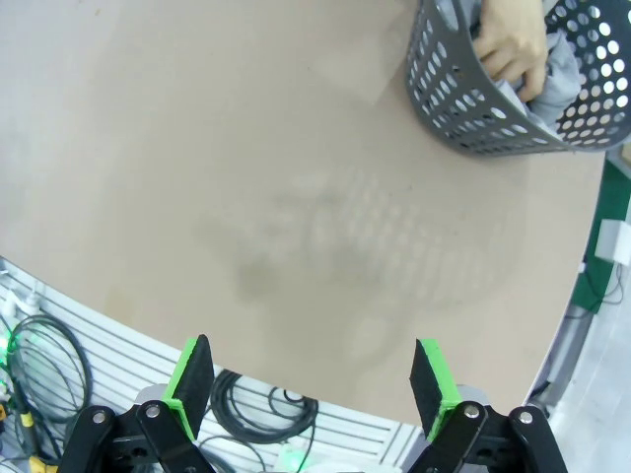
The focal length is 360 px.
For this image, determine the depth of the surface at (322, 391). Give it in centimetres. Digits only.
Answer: 43.3
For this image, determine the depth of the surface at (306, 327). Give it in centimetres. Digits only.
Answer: 42.4
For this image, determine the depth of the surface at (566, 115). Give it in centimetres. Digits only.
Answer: 34.8
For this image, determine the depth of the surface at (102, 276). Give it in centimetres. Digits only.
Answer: 41.3
